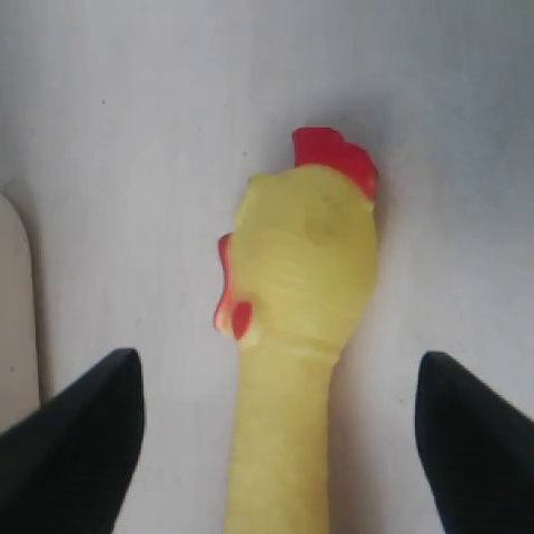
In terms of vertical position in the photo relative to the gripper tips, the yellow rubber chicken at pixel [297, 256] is further up.
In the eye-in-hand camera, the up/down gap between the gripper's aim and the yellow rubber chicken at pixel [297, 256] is 1.7 centimeters up.
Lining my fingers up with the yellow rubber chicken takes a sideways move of 0.4 centimeters to the right.
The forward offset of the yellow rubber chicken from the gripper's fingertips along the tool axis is 3.3 centimeters.
